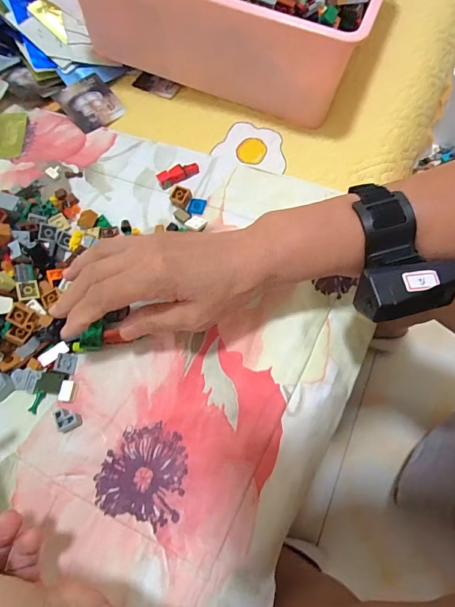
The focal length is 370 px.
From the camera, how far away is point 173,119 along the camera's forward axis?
42.8 centimetres

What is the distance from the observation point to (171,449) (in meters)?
0.281

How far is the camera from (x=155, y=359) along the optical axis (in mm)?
308

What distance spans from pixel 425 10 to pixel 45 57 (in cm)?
46.5

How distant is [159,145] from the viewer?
1.321ft

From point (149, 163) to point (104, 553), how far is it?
348mm

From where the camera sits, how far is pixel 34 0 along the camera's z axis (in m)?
0.429

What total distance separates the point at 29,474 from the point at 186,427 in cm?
12.4

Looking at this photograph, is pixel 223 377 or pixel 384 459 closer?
pixel 223 377

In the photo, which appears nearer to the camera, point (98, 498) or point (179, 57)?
point (98, 498)

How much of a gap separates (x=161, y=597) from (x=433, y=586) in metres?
0.508

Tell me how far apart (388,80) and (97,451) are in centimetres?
48.6

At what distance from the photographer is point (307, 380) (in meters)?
0.301

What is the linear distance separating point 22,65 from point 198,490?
506mm

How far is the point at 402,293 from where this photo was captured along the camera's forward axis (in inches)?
9.66

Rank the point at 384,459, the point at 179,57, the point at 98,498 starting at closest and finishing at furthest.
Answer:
the point at 98,498 → the point at 179,57 → the point at 384,459

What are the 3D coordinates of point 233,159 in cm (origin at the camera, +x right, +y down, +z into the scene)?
(0.6, -14.9, 38.8)

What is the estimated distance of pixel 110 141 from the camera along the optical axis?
0.411 m

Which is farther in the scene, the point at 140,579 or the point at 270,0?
the point at 270,0

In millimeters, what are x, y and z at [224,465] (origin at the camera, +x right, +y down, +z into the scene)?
(-2, 117, 271)

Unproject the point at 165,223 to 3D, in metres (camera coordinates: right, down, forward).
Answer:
(-0.060, -0.077, 0.363)

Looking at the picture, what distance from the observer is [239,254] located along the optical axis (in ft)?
0.848

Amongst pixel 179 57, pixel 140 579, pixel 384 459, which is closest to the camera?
pixel 140 579
